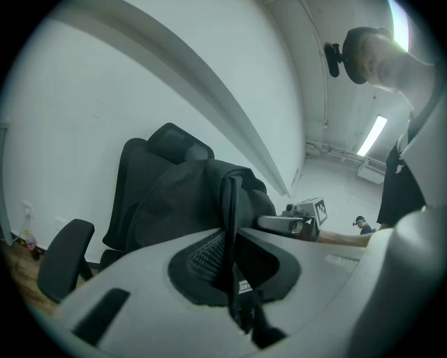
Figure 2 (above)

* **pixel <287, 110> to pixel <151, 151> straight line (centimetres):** 165.7
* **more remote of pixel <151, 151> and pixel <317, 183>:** pixel <317, 183>
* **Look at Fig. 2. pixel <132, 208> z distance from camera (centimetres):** 39.2
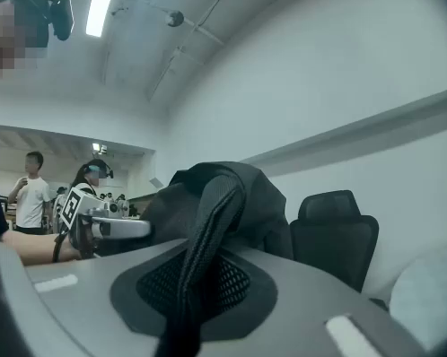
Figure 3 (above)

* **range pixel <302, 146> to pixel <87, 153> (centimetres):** 563.9
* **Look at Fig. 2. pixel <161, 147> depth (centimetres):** 45.8
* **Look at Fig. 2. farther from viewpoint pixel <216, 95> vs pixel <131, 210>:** pixel <216, 95>
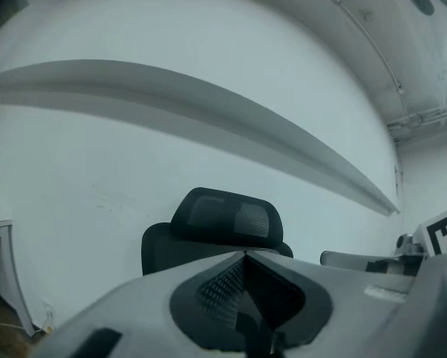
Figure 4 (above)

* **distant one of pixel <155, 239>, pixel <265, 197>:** pixel <265, 197>
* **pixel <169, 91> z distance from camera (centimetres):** 48.2
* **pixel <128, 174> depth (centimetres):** 44.1
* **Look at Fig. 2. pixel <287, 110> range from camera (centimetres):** 118.8
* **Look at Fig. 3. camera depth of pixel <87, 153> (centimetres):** 318.3
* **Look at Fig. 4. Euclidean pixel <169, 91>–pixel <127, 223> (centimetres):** 51.6
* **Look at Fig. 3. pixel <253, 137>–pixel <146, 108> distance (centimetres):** 218.5
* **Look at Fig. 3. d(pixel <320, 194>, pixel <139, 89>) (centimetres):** 306.1
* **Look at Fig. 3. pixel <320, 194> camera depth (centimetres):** 78.7
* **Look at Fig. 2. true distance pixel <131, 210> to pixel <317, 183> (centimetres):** 456.8
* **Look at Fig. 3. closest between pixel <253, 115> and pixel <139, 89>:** pixel <253, 115>
